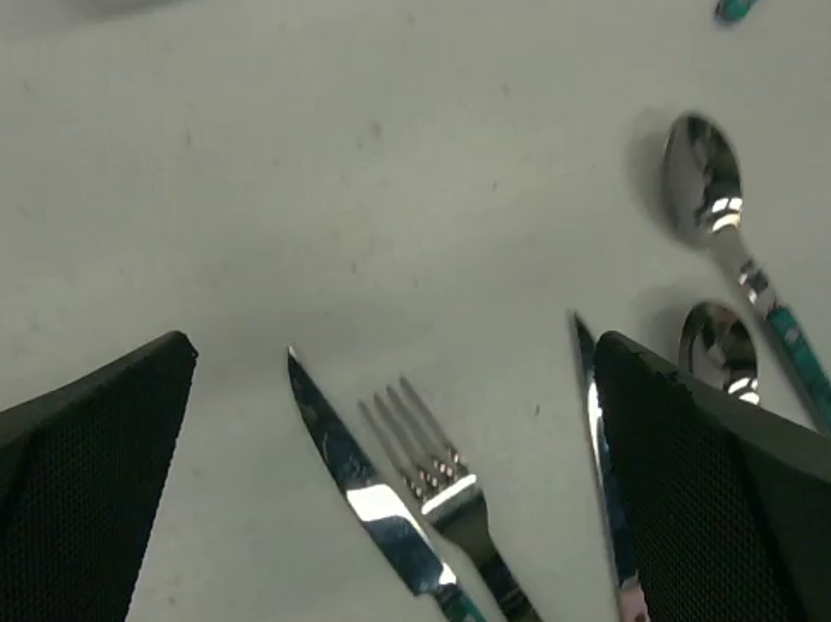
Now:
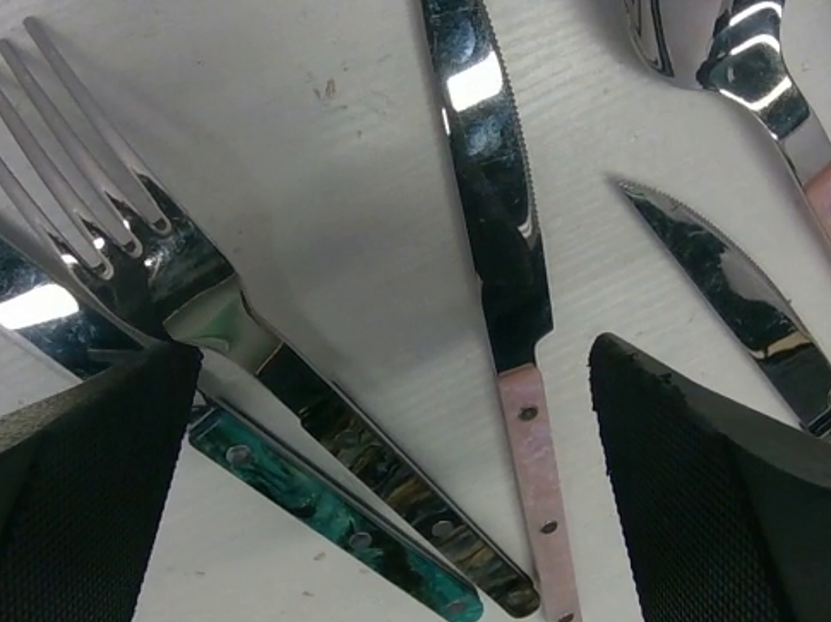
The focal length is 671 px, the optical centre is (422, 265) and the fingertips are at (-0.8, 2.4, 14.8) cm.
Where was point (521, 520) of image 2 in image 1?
out of view
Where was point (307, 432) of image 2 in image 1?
[504, 615]
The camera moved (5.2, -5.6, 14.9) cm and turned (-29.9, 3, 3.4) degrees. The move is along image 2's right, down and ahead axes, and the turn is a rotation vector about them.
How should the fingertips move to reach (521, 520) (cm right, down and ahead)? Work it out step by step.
Same point in image 1: out of view, so can't triangulate
Depth ~ 20.5 cm
Right of the camera = (x - centre x) * depth / focal length = (521 - 422) * 20.5 / 671 = 3.0 cm
Down from the camera = (y - centre y) * depth / focal length = (520 - 265) * 20.5 / 671 = 7.8 cm
Offset = (right, down, depth) - fingertips = (3.0, 7.8, 20.5) - (-0.8, 2.4, 14.8) = (3.8, 5.4, 5.7) cm
Between the fingers? no
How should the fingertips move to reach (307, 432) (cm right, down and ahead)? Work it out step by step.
Same point in image 1: (504, 615)
Lens distortion: small
Without the rotation = (504, 615) rotated by (29.9, -3, -3.4) degrees = (469, 233)
Parallax in y = 233 - 432 = -199 px
Pixels from centre = 233 - 265 = -32 px
Depth = (focal length * move down - pixels from centre * move ahead) / parallax = (671 * (-5.6) - (-32) * 14.9) / (-199) = (-3757.6 - (-476.8)) / (-199) = -3280.8 / (-199) = 16.5 cm
Right of the camera = (x - centre x) * depth / focal length = (307 - 422) * 16.5 / 671 = -2.8 cm
Down from the camera = (y - centre y) * depth / focal length = (432 - 265) * 16.5 / 671 = 4.1 cm
Offset = (right, down, depth) - fingertips = (-2.8, 4.1, 16.5) - (-0.8, 2.4, 14.8) = (-2.0, 1.7, 1.7) cm
Between the fingers? no
